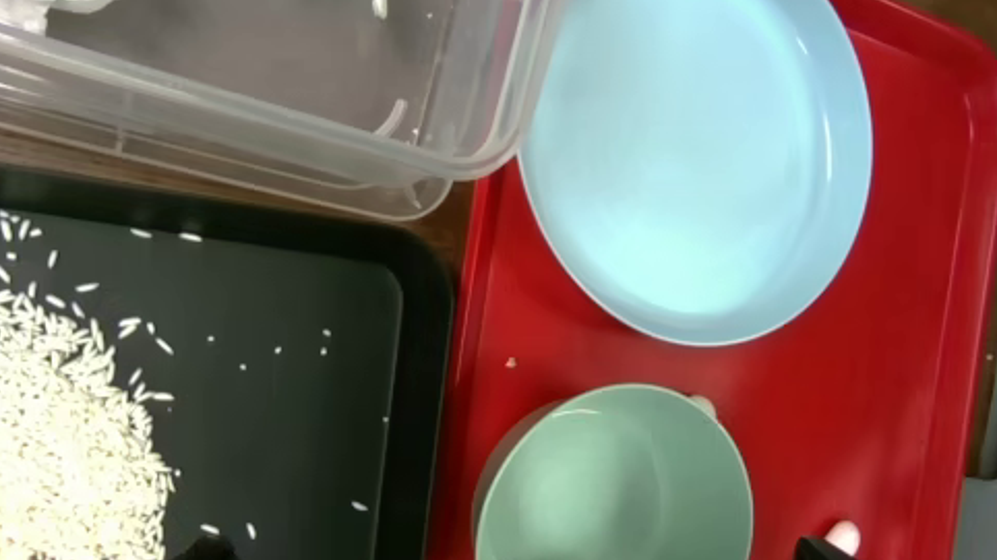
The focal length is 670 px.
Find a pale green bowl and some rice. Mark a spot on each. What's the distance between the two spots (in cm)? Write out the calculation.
Pale green bowl: pixel (613, 501), depth ≈ 30.4 cm
Rice: pixel (11, 468), depth ≈ 22.3 cm
Gap in the image plane ≈ 21.5 cm
Depth gap = 30.4 − 22.3 = 8.1 cm
Distance = √(gap in the image plane² + depth gap²) = √(21.5² + 8.1²) = 23.0 cm
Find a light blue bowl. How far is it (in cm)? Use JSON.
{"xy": [696, 158], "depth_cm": 31.0}
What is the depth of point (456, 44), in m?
0.268
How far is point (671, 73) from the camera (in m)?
0.303
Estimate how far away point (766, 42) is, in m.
0.317
